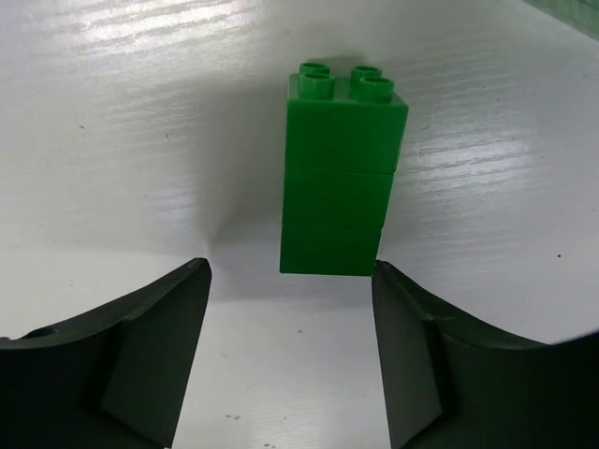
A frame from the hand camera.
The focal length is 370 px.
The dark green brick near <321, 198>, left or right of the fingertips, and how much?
right by 13 mm

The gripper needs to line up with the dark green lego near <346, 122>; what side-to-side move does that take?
right by 19 mm

